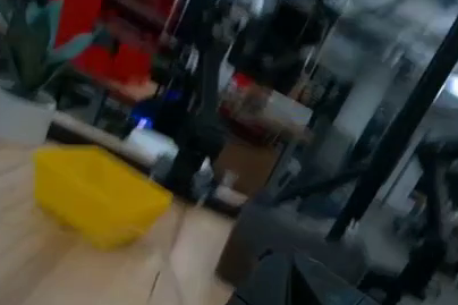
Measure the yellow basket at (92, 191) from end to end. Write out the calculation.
Physical size ≈ 16.4 cm
Opposite edges: (35, 156), (148, 228)
Apparent size = √((148 - 35)² + (228 - 156)²) = 134 px
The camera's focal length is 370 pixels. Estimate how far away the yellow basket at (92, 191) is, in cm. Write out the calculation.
Distance from the camera = focal length · physical size / apparent size = 370 · 16.4 / 134 = 45.3 cm
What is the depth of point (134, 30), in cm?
218.7
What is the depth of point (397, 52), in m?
4.101
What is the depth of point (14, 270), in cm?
34.6
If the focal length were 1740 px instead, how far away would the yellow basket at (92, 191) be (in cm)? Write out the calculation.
Distance from the camera = focal length · physical size / apparent size = 1740 · 16.4 / 134 = 213.0 cm
